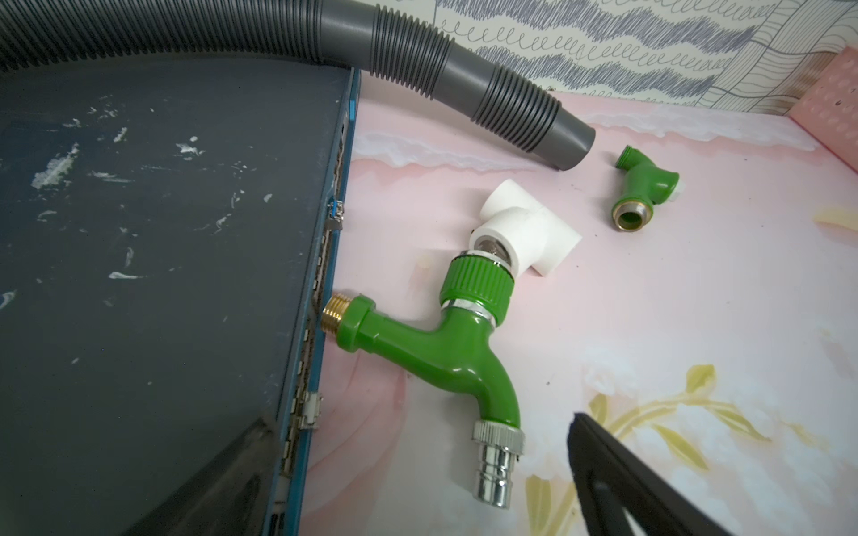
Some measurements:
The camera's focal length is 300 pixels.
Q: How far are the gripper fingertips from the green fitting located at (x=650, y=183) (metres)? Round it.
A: approx. 0.28 m
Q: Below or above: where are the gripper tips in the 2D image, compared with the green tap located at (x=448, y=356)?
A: below
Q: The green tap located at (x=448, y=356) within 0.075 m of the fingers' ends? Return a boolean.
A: true
